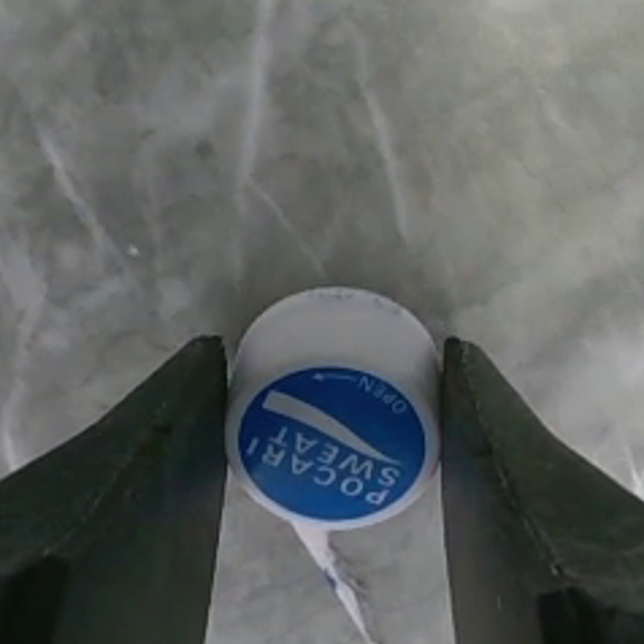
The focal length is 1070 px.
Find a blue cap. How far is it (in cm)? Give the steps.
Location: (328, 442)
Endpoints: (236, 435), (427, 455)
Size in pixels = sqrt((427 - 236)**2 + (455 - 435)**2) = 192 px
True size ~ 2.5 cm
Depth = focal length * true size / size in pixels = 1070 * 2.5 / 192 = 13.9 cm
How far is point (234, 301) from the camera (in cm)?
15.2
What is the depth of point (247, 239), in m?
0.148
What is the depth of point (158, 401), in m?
0.115
